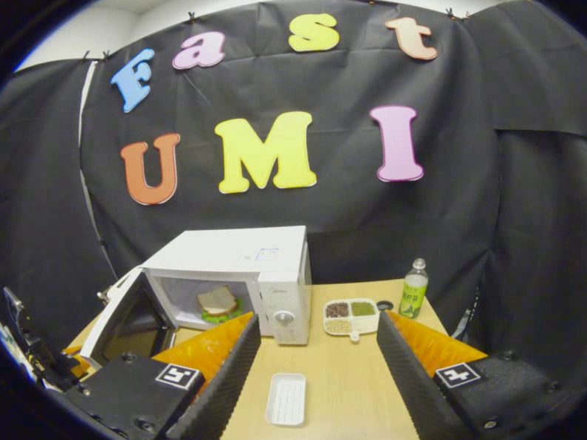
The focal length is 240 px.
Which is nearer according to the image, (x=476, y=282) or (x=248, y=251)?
(x=248, y=251)

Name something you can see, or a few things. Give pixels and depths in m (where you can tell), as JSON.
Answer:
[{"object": "table", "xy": [345, 404]}, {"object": "small white rectangular tray", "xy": [287, 400], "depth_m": 0.342}, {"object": "green bottle", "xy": [415, 289], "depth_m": 0.522}, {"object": "sandwich", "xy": [217, 302], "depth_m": 0.612}, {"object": "divided white dish", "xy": [351, 315], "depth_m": 0.616}]

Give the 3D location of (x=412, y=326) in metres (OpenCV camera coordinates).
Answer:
(0.066, 0.069, 0.110)

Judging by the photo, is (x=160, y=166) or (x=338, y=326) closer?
(x=338, y=326)

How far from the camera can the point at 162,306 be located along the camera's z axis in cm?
55.3

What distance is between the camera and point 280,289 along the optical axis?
0.463m

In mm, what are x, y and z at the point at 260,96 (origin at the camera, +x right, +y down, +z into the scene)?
(-131, -512, 763)

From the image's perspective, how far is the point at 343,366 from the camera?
44.9 cm

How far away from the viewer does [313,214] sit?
0.871m

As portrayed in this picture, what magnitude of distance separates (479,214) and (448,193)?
191 mm

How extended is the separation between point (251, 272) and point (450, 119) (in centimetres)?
89.3

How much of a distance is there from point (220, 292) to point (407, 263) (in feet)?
2.341

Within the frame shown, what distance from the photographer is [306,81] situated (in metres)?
0.729

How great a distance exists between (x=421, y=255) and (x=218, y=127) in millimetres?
971

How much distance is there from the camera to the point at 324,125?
778 millimetres

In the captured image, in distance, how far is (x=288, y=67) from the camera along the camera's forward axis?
0.711 m

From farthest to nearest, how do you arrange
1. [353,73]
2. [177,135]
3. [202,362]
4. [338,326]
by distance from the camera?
[177,135], [353,73], [338,326], [202,362]

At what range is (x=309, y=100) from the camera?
755 millimetres
